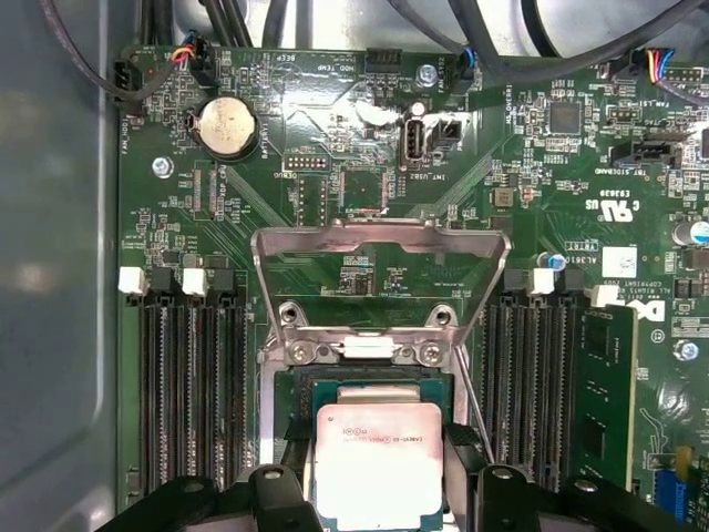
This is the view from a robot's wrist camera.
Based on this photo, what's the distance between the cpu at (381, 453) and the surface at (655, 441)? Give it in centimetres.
Close to 10.8 centimetres.
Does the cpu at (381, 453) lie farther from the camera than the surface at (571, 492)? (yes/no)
yes
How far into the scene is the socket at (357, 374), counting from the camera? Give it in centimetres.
The socket at (357, 374) sits about 15.6 centimetres away.
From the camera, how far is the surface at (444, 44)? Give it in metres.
0.128 metres from the camera.
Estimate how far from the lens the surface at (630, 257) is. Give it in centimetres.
Looks like 16.4 centimetres.
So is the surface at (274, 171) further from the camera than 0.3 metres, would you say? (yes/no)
no
